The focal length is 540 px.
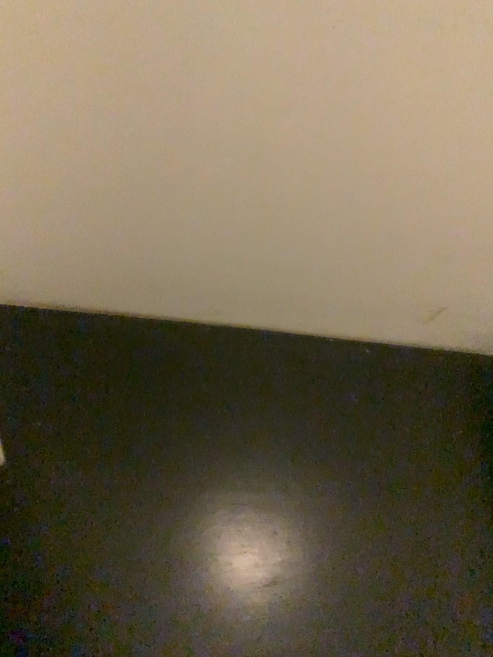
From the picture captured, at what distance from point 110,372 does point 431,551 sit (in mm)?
816

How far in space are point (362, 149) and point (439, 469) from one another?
2.65ft

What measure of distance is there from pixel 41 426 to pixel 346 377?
28.8 inches

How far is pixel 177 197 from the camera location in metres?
0.98

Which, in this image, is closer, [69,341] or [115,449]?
[115,449]

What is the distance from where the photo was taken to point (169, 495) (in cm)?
112

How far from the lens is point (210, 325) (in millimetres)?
1346

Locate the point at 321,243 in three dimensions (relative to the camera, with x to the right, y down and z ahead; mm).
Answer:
(152, -158, 1096)

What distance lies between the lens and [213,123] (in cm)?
84

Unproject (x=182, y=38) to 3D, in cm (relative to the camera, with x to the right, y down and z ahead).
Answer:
(-8, -38, 72)

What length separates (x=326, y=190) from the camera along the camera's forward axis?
97cm

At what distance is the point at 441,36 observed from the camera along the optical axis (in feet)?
2.40

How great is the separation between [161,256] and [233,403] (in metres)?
0.38

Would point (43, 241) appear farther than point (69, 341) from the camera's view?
No

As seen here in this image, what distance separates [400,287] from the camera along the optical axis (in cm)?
124

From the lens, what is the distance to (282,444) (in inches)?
48.8

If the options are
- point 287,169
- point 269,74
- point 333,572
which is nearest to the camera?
point 269,74

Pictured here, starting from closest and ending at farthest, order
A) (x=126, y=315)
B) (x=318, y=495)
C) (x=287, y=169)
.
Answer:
(x=287, y=169) → (x=318, y=495) → (x=126, y=315)

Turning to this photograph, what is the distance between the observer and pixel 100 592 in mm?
994

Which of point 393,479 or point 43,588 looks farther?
point 393,479

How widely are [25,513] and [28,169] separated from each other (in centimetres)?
64

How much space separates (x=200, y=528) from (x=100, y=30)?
35.2 inches

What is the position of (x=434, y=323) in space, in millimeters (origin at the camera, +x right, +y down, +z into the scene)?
(479, 4, 1378)
